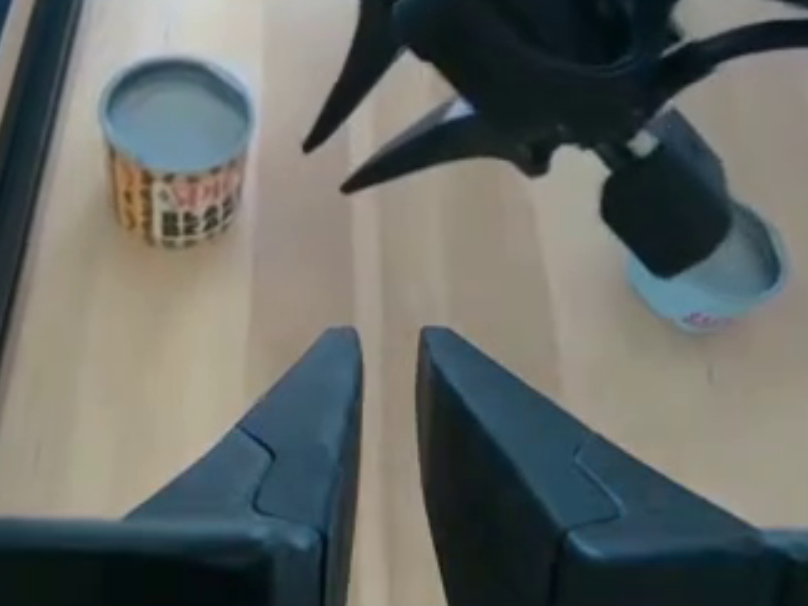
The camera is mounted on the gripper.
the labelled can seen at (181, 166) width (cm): 5.6
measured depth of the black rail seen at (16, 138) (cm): 37.7
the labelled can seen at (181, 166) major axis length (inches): 3.3
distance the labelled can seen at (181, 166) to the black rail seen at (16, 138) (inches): 3.8
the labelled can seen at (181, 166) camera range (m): 0.332
